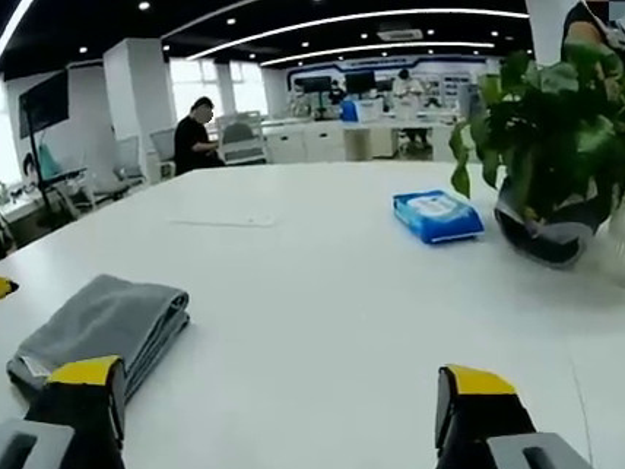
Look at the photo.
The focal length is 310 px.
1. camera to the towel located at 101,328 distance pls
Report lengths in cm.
The depth is 25.2 centimeters.
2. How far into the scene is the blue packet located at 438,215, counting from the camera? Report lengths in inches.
I'd estimate 18.1 inches.
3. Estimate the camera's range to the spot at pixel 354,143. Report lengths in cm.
Close to 290.4 centimeters.
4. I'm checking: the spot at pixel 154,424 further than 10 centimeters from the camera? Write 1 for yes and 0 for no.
1
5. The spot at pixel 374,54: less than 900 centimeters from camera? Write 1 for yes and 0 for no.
1
